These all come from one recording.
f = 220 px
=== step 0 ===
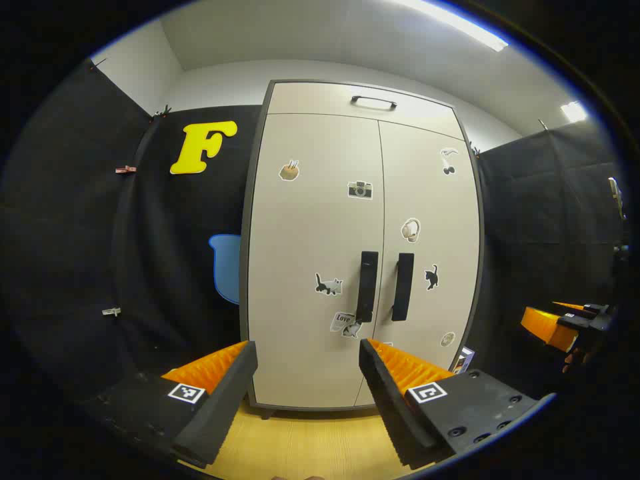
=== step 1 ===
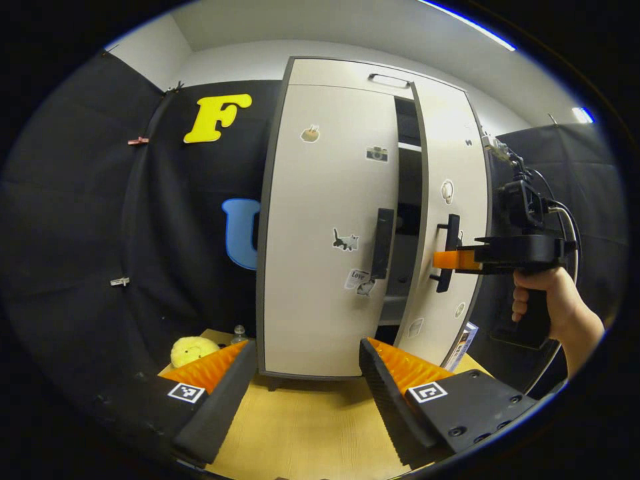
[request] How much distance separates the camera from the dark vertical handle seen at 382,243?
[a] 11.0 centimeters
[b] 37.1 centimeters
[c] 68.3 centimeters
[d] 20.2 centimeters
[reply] [b]
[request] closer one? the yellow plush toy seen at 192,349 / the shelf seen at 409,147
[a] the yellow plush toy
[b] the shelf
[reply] [b]
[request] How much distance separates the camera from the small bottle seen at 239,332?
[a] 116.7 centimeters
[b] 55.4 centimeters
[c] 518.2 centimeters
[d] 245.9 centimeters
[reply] [b]
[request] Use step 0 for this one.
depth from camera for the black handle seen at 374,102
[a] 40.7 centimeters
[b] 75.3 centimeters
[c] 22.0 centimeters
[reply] [a]
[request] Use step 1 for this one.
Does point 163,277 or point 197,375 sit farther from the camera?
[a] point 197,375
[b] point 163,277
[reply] [b]
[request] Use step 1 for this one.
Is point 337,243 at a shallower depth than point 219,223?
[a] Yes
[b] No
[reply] [a]
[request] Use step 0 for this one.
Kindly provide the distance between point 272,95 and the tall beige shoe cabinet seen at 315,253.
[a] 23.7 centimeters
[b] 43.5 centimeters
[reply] [b]
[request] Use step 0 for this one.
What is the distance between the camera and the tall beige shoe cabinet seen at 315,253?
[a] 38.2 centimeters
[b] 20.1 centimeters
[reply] [a]
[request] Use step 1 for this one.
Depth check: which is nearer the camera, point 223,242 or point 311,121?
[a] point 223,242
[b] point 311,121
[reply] [b]
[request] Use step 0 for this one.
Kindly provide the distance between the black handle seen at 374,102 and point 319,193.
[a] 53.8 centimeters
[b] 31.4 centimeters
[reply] [b]
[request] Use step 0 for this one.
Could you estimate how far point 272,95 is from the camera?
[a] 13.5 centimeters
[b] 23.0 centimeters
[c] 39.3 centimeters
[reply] [c]
